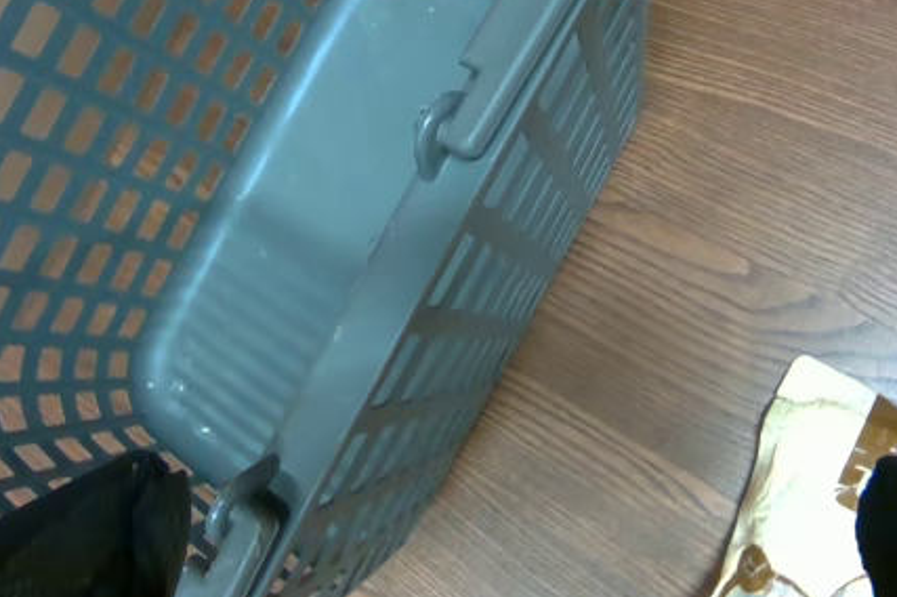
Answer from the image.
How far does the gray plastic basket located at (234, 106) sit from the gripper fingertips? roughly 40.5 cm
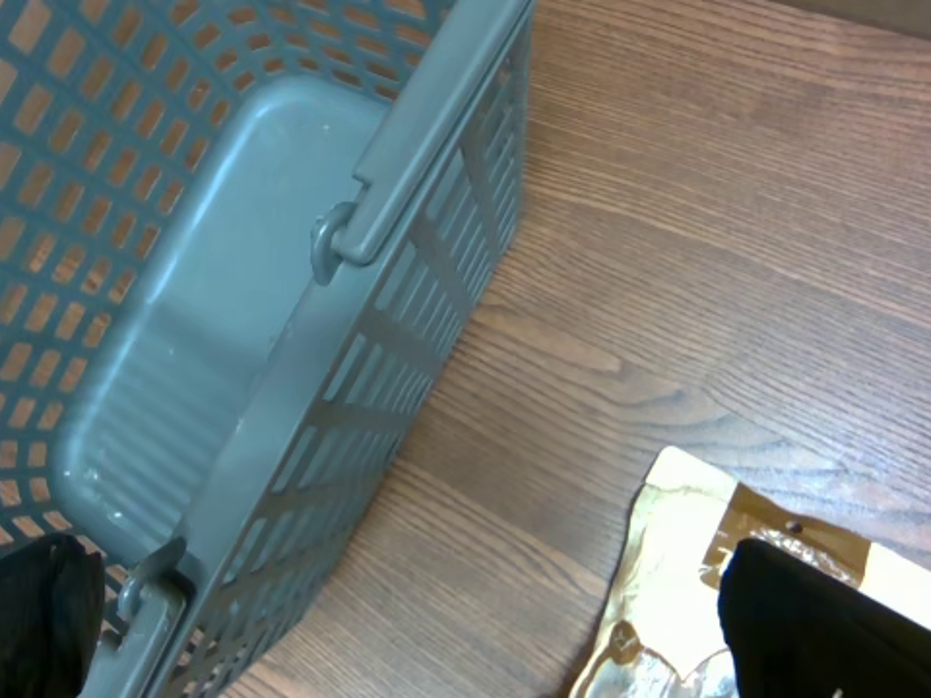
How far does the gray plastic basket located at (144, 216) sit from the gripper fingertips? roughly 40.5 cm
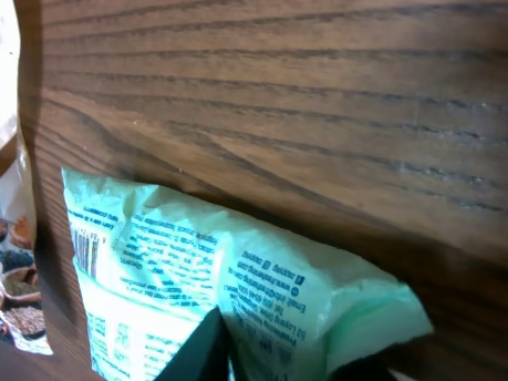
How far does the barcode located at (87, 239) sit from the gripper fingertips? roughly 7.4 cm
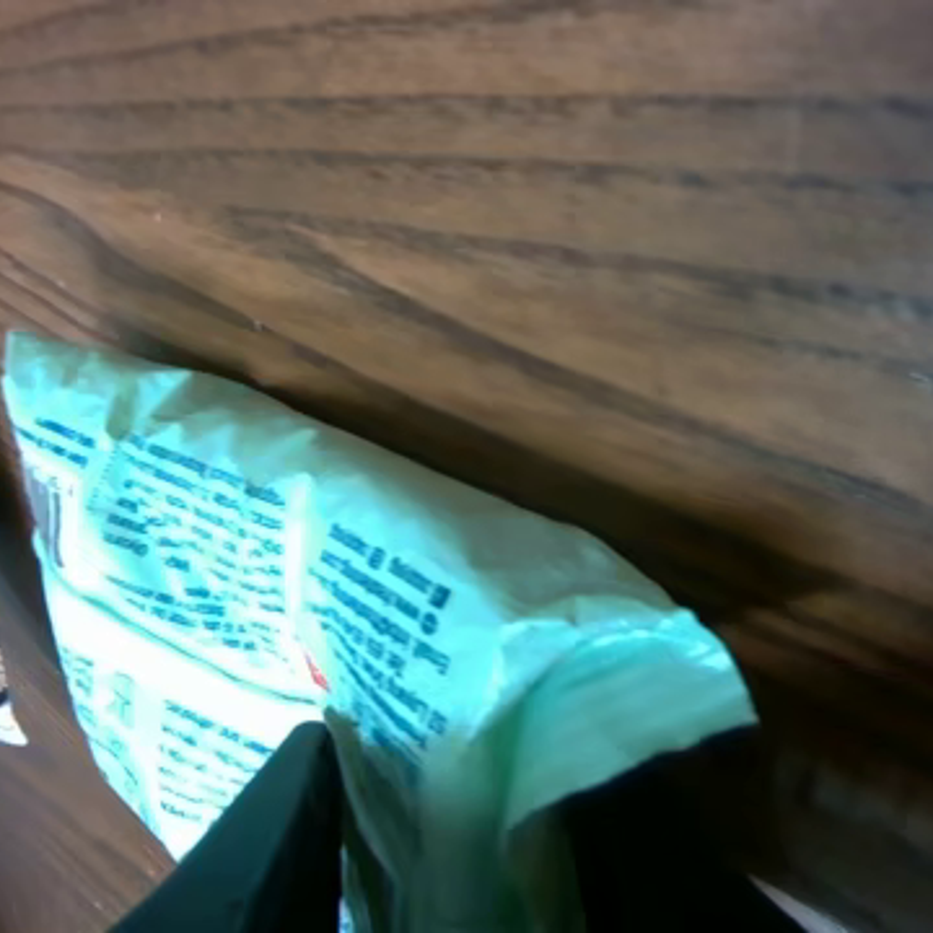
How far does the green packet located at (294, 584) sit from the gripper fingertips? roughly 3.0 cm
